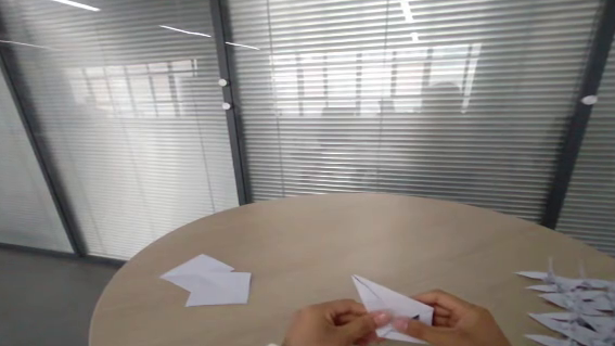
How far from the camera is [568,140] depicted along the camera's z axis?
1.007 metres

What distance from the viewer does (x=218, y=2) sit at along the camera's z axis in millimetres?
1194

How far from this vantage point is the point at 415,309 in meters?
0.332

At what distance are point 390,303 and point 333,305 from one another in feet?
0.188

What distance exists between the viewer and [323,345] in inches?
11.72

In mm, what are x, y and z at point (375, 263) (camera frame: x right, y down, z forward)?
(119, 209, 589)

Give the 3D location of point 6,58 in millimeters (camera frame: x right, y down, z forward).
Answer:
(-1344, -675, 1616)

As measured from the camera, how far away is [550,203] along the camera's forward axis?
1.078 metres

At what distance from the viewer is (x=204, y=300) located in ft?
1.583

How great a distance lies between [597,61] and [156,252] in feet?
4.067

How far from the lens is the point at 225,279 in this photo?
0.540 metres

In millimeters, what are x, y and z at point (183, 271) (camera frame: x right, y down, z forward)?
(-207, 219, 565)

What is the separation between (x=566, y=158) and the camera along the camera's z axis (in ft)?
3.375

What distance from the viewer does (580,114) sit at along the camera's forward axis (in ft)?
3.246
